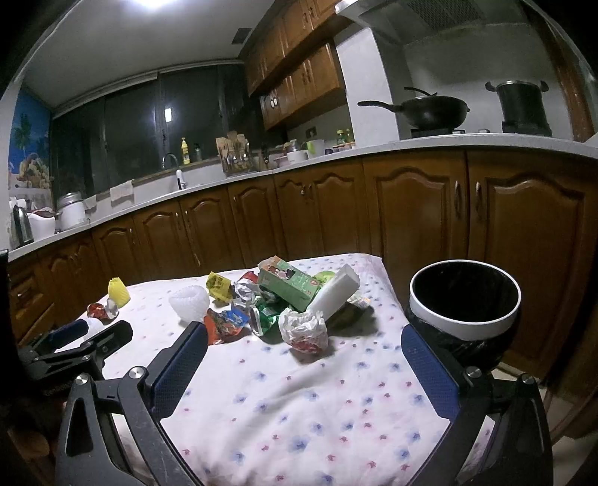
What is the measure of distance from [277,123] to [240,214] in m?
0.997

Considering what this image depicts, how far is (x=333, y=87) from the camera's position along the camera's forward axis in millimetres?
1146

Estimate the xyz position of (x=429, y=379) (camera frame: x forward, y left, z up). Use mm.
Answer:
(72, -51, -49)

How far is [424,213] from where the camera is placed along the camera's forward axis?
2.324 feet

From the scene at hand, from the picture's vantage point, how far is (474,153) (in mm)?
475

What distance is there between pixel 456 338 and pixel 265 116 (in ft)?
7.844

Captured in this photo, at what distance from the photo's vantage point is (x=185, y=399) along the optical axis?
22.1 centimetres

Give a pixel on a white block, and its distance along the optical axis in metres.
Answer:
(335, 295), 0.294 metres

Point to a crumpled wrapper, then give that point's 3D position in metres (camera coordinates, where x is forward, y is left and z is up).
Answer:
(305, 331), at (0.257, -0.002, -0.086)

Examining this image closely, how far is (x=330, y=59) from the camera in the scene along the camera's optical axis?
105.6cm

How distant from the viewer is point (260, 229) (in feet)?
5.433

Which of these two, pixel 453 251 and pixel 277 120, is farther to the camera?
pixel 277 120

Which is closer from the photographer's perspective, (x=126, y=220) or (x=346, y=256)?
(x=346, y=256)

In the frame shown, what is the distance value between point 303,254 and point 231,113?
1658 mm

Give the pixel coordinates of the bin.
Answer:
(465, 322)

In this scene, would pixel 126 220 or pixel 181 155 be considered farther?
pixel 181 155

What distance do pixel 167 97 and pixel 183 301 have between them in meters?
2.342

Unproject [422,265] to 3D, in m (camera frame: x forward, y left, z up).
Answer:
(0.782, -0.450, -0.035)

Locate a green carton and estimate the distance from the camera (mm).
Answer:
[290, 286], 325 mm

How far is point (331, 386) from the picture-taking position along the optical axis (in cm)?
22.7

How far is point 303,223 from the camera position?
1.456 m
